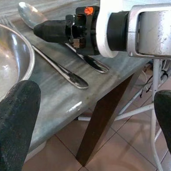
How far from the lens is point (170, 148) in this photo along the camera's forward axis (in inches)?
3.37

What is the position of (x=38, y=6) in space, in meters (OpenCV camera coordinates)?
(-0.094, -0.156, 0.347)

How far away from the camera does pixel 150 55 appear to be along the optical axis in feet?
0.599

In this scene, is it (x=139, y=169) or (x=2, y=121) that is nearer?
(x=2, y=121)

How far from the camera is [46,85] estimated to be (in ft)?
0.661

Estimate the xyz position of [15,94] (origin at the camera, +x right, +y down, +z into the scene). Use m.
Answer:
(-0.031, 0.004, 0.078)

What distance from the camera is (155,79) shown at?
0.745 m

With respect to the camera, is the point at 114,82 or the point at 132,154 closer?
the point at 114,82

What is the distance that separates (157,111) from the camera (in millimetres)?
97

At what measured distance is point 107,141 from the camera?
0.897m

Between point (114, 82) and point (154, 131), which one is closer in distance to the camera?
point (114, 82)

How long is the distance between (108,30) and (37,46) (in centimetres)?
10.6

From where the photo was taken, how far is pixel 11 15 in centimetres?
30.0

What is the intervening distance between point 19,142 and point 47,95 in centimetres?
12.2

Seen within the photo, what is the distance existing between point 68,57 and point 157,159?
0.826 m

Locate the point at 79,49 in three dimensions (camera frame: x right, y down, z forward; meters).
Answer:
(-0.008, -0.046, 0.225)

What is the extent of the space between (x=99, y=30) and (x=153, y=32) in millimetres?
55

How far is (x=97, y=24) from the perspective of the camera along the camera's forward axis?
0.191 metres

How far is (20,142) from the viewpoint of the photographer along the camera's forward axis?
0.072m

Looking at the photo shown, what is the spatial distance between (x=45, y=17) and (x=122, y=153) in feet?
2.536

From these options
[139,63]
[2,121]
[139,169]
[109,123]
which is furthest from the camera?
[139,169]

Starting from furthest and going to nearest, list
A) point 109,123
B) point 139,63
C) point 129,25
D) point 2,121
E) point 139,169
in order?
point 139,169
point 109,123
point 139,63
point 129,25
point 2,121
